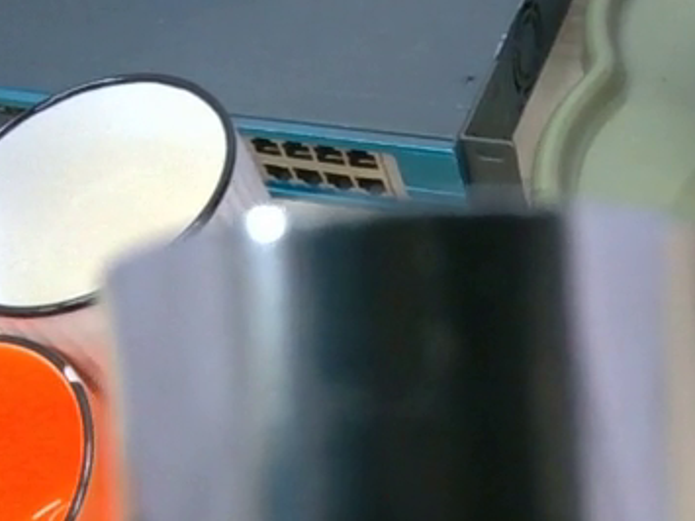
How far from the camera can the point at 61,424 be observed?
233 mm

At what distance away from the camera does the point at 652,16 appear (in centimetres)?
36.0

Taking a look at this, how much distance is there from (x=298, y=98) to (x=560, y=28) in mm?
128

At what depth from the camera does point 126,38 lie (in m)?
0.391

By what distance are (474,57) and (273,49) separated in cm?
8.4

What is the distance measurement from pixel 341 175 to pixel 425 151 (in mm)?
45

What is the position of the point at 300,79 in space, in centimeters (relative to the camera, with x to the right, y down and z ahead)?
(-1.6, -6.8, 33.9)

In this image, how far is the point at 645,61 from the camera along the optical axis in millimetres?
345

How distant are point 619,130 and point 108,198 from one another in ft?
0.616

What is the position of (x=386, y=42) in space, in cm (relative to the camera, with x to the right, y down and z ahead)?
(1.6, -8.3, 33.8)

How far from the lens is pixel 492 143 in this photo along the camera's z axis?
29.4cm

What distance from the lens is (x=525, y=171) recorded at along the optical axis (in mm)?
334

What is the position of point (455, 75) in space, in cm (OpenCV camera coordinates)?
(4.0, -6.7, 31.5)

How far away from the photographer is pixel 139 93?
0.272 metres

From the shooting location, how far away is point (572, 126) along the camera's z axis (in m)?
0.322

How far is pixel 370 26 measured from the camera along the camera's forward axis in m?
0.347
